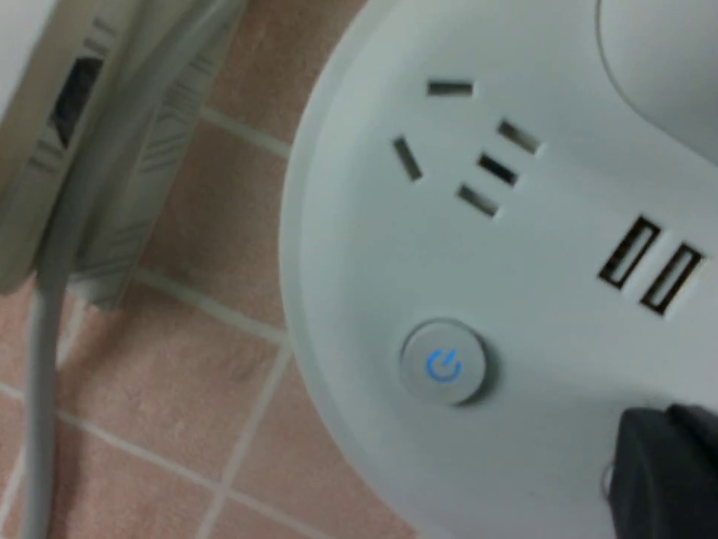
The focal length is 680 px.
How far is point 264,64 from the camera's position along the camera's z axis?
15.0 centimetres

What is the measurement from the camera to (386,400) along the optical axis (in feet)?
0.41

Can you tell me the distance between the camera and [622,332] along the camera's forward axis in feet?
0.38

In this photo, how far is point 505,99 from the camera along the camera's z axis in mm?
113

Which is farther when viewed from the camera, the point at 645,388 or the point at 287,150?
the point at 287,150

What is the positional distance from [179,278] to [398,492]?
0.229 ft

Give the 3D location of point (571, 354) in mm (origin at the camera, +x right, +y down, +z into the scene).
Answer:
(38, 15, 118)

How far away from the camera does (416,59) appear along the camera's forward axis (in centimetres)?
11.5

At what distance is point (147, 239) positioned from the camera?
0.521 ft

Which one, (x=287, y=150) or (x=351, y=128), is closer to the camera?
(x=351, y=128)

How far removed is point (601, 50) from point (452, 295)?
0.05m

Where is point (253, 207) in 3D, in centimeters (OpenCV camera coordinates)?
(-2.3, -1.4, 15.4)

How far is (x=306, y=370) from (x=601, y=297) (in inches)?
2.20

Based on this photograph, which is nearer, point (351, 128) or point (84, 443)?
point (351, 128)

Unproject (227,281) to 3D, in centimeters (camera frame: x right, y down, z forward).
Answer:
(-3.0, 0.3, 15.8)

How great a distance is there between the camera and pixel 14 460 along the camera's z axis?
6.74 inches

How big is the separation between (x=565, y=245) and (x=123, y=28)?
9.2 centimetres

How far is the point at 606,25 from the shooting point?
0.10 m

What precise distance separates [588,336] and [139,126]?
0.329 ft

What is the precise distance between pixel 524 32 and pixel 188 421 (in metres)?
0.11

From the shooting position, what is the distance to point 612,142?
0.11 meters
